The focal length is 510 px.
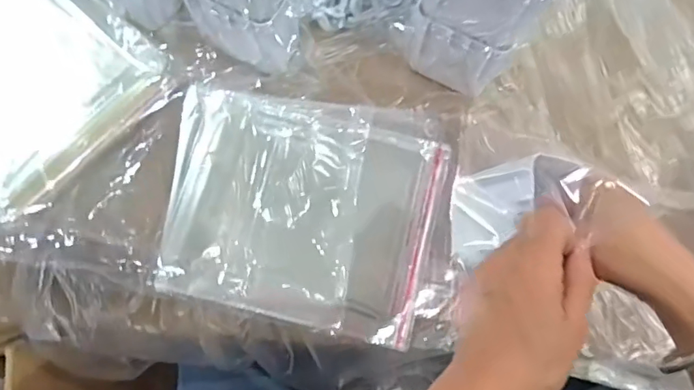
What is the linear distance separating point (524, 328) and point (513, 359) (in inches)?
0.68

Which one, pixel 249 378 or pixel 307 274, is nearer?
pixel 307 274

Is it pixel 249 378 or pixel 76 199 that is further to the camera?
pixel 249 378

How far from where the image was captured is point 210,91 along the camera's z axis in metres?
0.518

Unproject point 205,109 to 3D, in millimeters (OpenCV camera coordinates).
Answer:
(-143, -86, 515)

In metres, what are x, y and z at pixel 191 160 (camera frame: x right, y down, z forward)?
(-0.154, -0.035, 0.506)

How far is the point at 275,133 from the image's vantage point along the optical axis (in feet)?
1.679

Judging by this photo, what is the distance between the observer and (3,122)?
50.5 centimetres

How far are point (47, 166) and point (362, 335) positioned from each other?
1.114ft

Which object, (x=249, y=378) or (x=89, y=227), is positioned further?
(x=249, y=378)

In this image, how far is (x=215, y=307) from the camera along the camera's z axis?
1.568 feet

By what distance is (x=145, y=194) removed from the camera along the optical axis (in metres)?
0.496

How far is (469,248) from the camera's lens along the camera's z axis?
1.441 ft

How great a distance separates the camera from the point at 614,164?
50.9 cm

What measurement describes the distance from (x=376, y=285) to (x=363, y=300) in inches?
0.72

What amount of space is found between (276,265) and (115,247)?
0.150 m

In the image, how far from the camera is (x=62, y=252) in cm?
46.8

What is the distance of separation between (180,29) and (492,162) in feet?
1.105

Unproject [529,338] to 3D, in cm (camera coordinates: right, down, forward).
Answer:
(9.8, 7.7, 27.5)

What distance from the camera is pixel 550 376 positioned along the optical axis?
0.269 meters

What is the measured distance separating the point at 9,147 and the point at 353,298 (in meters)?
0.360
